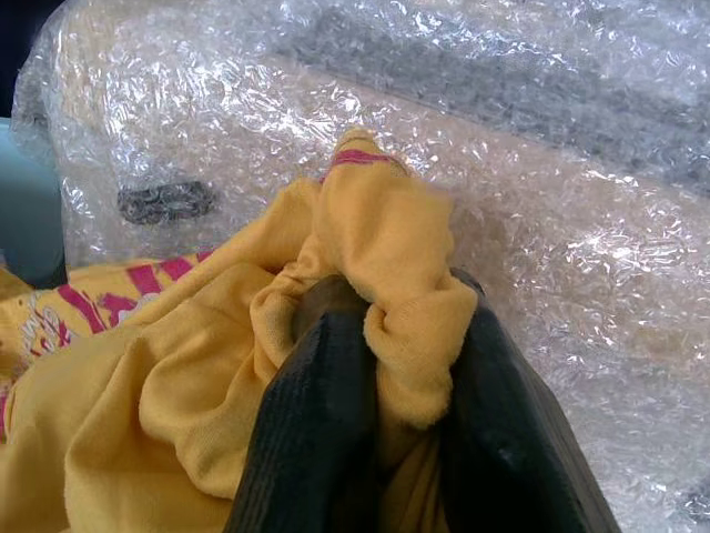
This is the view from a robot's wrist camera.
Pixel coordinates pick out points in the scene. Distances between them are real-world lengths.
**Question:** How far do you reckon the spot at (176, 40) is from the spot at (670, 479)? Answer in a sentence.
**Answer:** It comes to 23.3 centimetres.

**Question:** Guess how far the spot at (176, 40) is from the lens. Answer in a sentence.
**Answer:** I'd estimate 16.7 centimetres.

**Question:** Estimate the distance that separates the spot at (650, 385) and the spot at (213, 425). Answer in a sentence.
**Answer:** They're about 13.6 centimetres apart.

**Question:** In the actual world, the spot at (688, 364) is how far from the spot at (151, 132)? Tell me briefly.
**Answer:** Best guess: 20.3 centimetres.

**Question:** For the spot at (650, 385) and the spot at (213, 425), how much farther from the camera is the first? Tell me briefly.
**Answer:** Roughly 6.4 centimetres farther from the camera.

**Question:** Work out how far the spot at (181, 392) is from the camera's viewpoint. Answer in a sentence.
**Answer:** I'd say 8.8 centimetres.

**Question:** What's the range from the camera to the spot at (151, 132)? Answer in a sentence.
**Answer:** It's 17.5 centimetres away.

